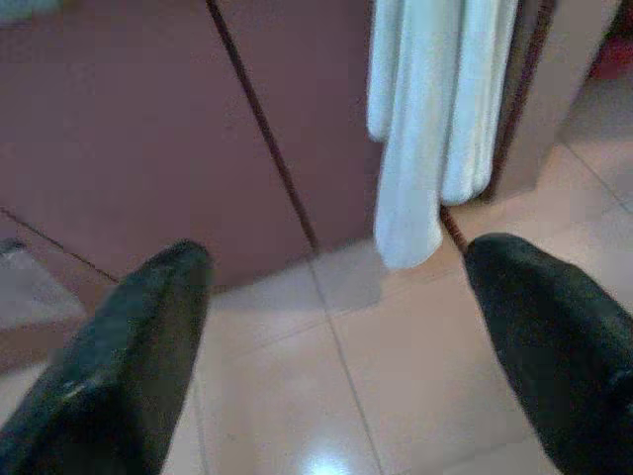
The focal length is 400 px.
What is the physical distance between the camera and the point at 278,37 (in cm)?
41.0

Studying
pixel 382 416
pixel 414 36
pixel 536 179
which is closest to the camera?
pixel 414 36

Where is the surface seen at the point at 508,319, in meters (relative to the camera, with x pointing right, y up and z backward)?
(0.040, -0.018, -0.082)

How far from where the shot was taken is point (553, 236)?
796 millimetres

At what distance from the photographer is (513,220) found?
2.703 ft

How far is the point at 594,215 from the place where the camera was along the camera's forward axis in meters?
0.797

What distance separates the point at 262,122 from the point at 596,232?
0.703 meters

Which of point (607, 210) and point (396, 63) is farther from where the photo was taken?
point (607, 210)

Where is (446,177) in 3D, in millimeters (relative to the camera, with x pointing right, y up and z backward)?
(152, 61, -459)

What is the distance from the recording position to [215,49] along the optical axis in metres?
0.408

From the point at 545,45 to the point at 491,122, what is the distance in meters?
0.162

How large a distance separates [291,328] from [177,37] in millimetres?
583

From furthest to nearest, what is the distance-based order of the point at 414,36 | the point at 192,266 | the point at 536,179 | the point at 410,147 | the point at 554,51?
the point at 536,179 > the point at 554,51 > the point at 410,147 > the point at 414,36 > the point at 192,266

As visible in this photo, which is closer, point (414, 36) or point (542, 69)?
point (414, 36)

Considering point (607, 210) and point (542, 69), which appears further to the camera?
point (607, 210)

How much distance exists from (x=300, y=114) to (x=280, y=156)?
79 millimetres

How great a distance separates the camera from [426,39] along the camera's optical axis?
1.066ft

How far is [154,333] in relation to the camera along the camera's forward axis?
6.4 cm

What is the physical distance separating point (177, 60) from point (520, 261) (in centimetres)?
41.7

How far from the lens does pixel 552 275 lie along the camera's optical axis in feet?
0.239

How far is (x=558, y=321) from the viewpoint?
6.6cm

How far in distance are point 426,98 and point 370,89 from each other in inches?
2.47

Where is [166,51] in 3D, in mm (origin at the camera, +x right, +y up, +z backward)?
(-150, 179, -397)
